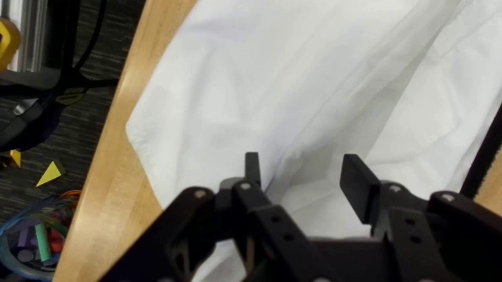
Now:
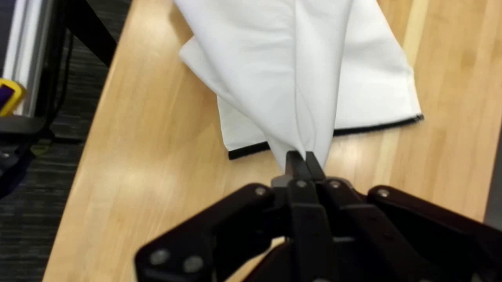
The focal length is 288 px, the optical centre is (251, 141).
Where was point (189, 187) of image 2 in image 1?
hidden
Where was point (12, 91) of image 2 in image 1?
[1, 35]
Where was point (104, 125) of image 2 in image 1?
[131, 95]
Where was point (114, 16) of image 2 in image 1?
out of view
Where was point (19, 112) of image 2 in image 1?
[17, 66]
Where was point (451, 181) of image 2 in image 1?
out of view
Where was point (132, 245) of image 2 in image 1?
hidden
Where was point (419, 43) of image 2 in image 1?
out of view
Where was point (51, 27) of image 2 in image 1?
out of view
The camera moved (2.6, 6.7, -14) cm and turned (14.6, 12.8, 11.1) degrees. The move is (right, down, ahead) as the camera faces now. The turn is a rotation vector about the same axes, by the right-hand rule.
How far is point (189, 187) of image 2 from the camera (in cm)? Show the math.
Match in image 1: hidden, so can't triangulate
Depth by eye: about 38.1 cm
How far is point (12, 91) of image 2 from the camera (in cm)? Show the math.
Match in image 1: (1, 35)
Lens distortion: small
Without the rotation = (1, 35) rotated by (-14.6, -12.8, -11.1) degrees = (-138, 162)
Shift in x = -138 - 12 = -150 px
Pixels from centre = -138 - 251 = -389 px
Depth = (focal length * move right - pixels from centre * move ahead) / shift = (288 * 2.6 - (-389) * (-14)) / (-150) = (748.8 - 5446) / (-150) = -4697.2 / (-150) = 31.3 cm
